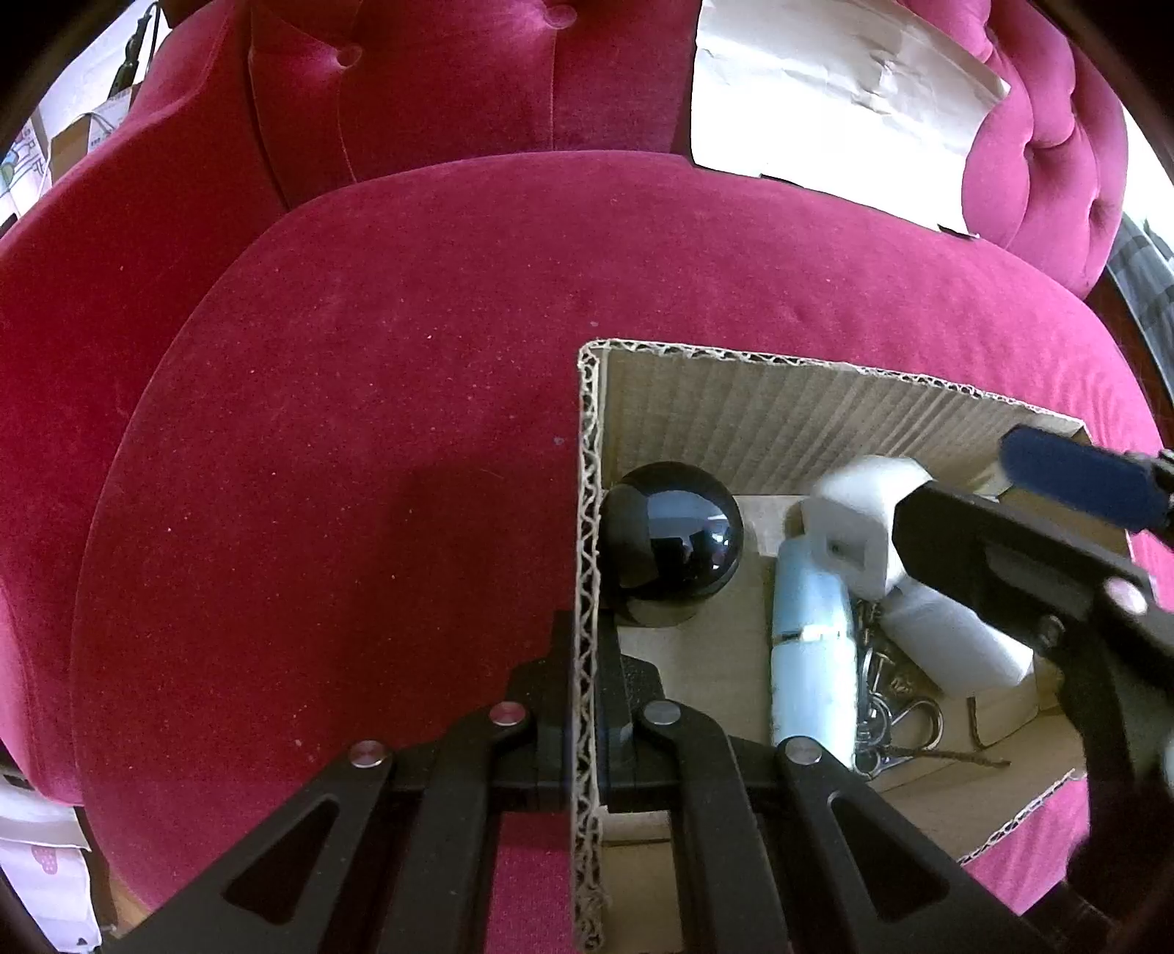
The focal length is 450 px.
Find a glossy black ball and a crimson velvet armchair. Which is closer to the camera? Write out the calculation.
Glossy black ball: pixel (670, 531), depth ≈ 10.3 cm
Crimson velvet armchair: pixel (295, 323), depth ≈ 19.8 cm
Compare the depths: 10.3 < 19.8
Closer to the camera: glossy black ball
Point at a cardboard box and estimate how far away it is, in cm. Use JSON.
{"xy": [768, 425], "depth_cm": 11.3}
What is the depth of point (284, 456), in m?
0.161
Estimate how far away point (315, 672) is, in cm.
12.6
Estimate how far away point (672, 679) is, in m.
0.125
